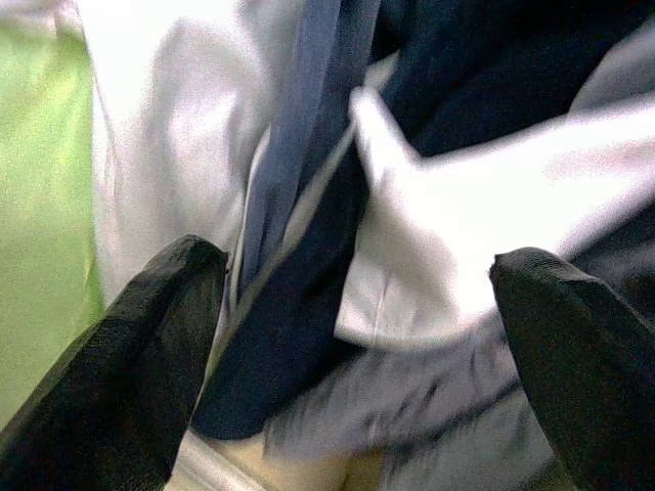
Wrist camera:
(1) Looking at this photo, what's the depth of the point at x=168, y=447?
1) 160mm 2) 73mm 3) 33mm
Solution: 2
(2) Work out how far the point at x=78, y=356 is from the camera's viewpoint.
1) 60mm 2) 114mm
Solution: 1
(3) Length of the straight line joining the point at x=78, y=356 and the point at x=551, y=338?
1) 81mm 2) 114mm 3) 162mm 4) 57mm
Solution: 1
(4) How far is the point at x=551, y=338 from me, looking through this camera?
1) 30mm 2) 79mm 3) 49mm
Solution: 2
